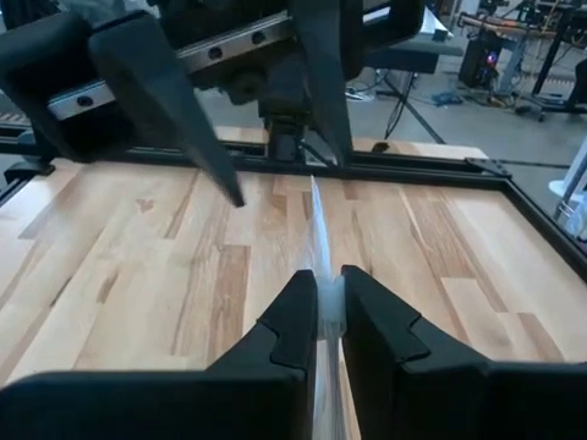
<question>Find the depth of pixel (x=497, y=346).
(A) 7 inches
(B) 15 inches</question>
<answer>B</answer>
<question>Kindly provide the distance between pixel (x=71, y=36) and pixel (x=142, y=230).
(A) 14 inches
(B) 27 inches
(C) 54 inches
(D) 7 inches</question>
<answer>A</answer>
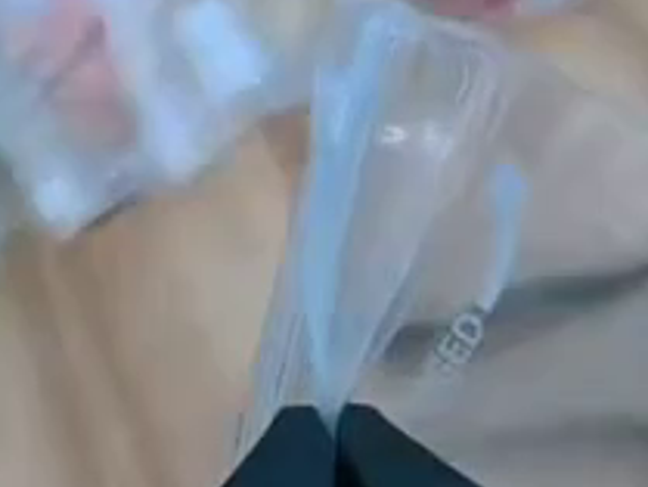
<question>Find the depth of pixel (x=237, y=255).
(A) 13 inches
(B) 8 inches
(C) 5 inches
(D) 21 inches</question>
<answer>A</answer>
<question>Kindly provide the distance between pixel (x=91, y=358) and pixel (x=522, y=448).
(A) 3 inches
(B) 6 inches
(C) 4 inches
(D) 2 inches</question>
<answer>B</answer>
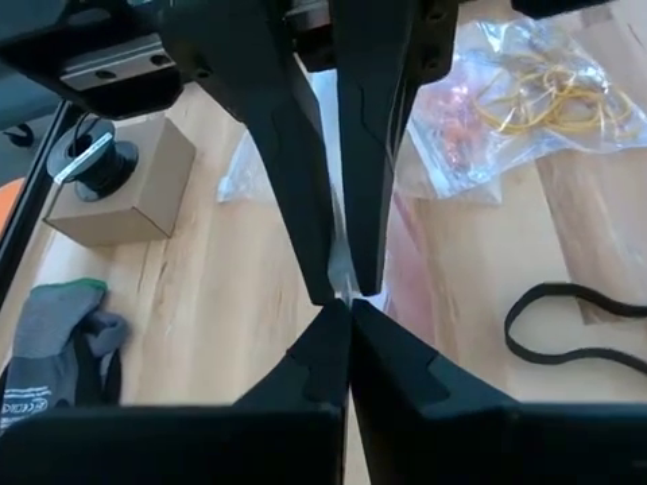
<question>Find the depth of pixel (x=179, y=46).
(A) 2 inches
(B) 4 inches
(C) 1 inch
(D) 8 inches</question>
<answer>B</answer>
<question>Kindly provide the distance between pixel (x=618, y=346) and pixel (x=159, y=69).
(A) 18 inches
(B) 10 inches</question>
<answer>B</answer>
